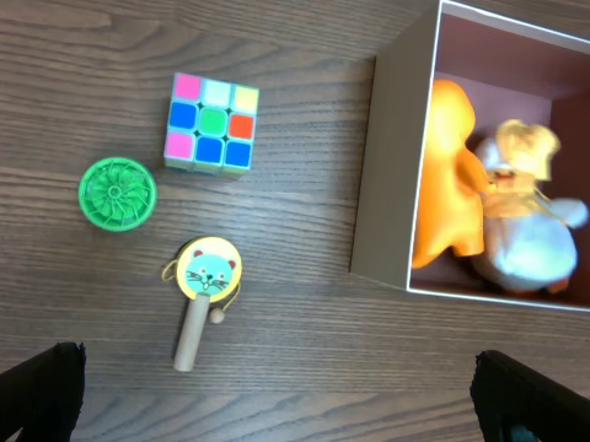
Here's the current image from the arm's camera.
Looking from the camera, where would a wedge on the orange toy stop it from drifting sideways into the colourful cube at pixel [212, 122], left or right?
left
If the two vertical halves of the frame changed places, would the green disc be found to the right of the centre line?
yes
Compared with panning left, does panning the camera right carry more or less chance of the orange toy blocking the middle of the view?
more
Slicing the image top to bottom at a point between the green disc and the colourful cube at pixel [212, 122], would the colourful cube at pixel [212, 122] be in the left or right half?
right
